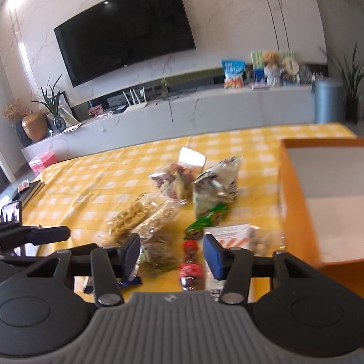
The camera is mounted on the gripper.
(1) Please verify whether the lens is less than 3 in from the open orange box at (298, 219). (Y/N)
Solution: N
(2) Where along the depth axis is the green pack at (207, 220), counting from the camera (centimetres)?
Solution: 32.1 cm
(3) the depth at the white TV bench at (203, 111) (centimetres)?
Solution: 157.3 cm
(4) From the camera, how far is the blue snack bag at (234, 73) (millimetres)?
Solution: 1530 mm
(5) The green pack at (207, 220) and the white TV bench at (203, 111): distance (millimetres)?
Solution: 1396 mm
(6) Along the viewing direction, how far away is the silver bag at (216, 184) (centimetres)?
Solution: 32.8 cm
